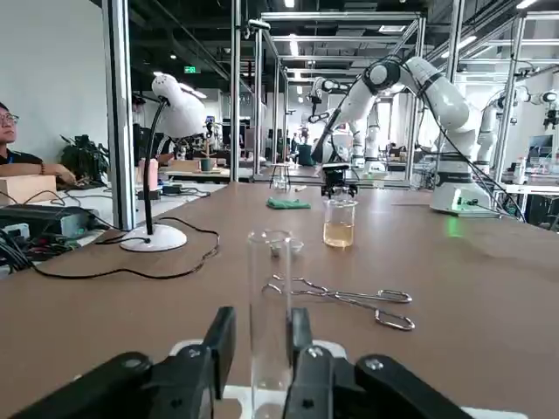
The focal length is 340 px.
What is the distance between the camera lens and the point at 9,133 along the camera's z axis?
1.84 metres

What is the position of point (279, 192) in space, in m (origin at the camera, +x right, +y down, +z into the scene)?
(-0.005, -0.106, 1.648)

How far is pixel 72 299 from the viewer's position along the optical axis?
0.47 m

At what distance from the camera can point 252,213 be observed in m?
1.11

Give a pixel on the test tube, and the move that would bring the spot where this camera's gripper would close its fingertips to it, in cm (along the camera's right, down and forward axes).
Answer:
(270, 305), offset (0.4, -1.3, -1.8)

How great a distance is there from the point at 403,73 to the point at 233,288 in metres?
1.04

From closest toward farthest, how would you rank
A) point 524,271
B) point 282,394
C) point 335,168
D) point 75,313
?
point 282,394, point 75,313, point 524,271, point 335,168

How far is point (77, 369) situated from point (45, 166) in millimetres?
1589

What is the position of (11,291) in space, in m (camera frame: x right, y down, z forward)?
(-0.388, 0.112, 0.484)

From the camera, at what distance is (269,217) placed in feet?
3.47

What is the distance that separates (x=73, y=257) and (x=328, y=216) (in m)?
0.52

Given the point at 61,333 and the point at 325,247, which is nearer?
the point at 61,333

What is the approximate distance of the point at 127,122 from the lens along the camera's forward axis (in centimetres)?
78.1

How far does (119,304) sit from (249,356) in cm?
21.6

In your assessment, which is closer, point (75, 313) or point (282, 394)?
point (282, 394)

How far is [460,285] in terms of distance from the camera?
0.56 metres

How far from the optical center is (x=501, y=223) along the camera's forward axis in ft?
3.54

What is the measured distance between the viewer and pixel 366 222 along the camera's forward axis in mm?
1038
